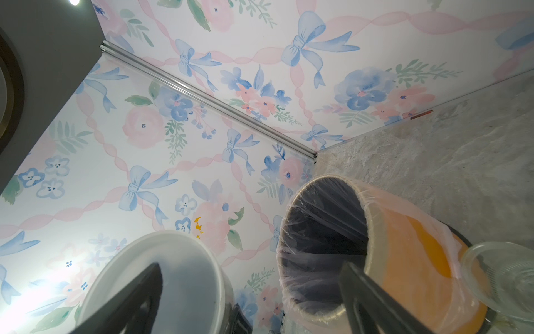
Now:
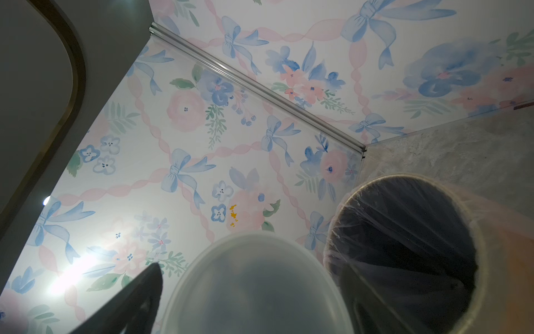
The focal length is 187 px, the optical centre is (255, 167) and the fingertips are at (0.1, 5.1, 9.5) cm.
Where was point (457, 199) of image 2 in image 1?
[358, 191]
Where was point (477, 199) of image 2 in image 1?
[370, 190]
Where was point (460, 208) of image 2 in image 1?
[359, 197]
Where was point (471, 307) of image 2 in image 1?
[365, 269]
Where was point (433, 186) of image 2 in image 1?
[345, 182]
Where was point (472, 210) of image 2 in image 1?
[365, 198]
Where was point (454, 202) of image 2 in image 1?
[356, 193]
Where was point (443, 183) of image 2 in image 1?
[351, 179]
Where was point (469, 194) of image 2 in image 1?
[367, 186]
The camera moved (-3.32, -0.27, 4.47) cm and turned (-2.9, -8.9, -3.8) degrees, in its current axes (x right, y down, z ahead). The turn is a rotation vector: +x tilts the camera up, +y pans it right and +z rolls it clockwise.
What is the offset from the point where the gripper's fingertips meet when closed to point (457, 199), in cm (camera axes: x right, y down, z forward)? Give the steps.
In image 1: (358, 191)
Lens distortion: small
Corrected for the turn = (358, 191) rotated by (2.9, 8.9, 3.8) degrees = (397, 192)
Shift in x = 397 - 457 = -60 px
Pixels from centre = 397 - 255 = 142 px
Depth = (focal length * move right - pixels from centre * move ahead) / shift = (187 * (-3.32) - 142 * 4.47) / (-60) = (-620.84 - 634.74) / (-60) = -1255.58 / (-60) = 20.9 cm
Right of the camera: about 22.7 cm
Down from the camera: about 3.4 cm
From the fingertips = (right, down, depth) - fingertips = (22.7, 3.4, 20.9) - (0.1, 5.1, 9.5) = (22.6, -1.7, 11.4) cm
Would the fingertips close on that exact spot? no
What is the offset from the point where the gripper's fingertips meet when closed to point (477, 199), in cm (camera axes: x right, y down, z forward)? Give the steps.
In image 1: (370, 190)
Lens distortion: small
Corrected for the turn = (370, 190) rotated by (2.9, 8.9, 3.8) degrees = (412, 192)
Shift in x = 412 - 477 = -65 px
Pixels from centre = 412 - 255 = 157 px
Depth = (focal length * move right - pixels from centre * move ahead) / shift = (187 * (-3.32) - 157 * 4.47) / (-65) = (-620.84 - 701.79) / (-65) = -1322.63 / (-65) = 20.3 cm
Right of the camera: about 24.2 cm
Down from the camera: about 3.3 cm
From the fingertips = (right, down, depth) - fingertips = (24.2, 3.3, 20.3) - (0.1, 5.1, 9.5) = (24.1, -1.8, 10.8) cm
Would the fingertips close on that exact spot? no
